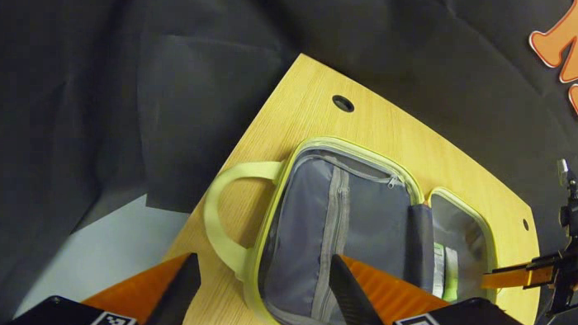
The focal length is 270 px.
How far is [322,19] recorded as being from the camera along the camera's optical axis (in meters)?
0.526

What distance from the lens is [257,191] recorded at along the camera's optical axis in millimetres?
322

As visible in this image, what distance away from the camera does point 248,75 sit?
669 mm

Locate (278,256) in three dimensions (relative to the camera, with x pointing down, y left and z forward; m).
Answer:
(0.109, 0.009, 0.253)

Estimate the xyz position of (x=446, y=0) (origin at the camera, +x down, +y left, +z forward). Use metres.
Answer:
(-0.386, -0.354, 0.391)

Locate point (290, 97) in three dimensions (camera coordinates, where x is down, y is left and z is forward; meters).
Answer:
(-0.143, -0.004, 0.500)

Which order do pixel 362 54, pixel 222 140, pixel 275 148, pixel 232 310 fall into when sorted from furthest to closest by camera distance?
pixel 222 140
pixel 362 54
pixel 275 148
pixel 232 310

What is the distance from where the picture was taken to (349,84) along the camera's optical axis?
2.083 ft

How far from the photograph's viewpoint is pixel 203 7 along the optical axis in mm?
512

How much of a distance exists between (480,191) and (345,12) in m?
0.703

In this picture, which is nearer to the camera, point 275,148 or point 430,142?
point 275,148

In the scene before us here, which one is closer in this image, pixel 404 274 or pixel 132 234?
pixel 404 274

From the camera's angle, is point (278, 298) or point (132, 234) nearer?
point (278, 298)

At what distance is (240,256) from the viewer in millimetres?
246

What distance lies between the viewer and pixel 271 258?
245 millimetres

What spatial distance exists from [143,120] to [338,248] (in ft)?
2.349

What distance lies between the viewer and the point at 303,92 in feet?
1.741

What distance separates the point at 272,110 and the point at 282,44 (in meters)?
0.279

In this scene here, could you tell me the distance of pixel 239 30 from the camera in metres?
0.574

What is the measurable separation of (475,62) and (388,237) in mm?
531

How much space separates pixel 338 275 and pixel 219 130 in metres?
0.729

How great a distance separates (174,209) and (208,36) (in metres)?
0.832

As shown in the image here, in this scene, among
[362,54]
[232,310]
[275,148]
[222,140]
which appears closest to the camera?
[232,310]
